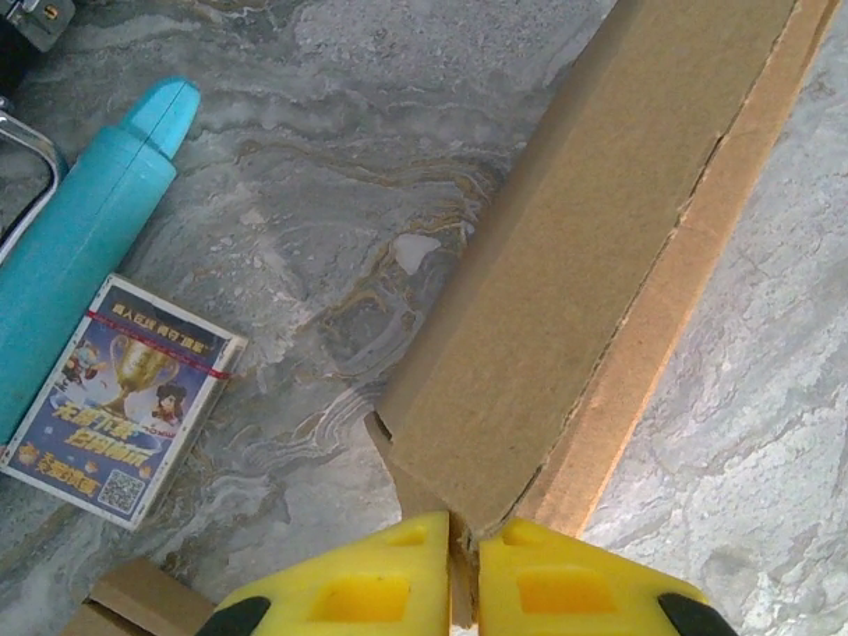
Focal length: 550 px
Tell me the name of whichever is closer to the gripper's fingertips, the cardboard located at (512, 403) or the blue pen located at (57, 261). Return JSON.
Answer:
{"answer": "cardboard"}
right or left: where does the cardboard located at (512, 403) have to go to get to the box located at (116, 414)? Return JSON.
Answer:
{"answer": "left"}
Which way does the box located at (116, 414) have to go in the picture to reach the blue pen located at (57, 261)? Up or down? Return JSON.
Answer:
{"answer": "up"}
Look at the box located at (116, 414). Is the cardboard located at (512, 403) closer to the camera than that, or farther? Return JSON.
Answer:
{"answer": "closer"}
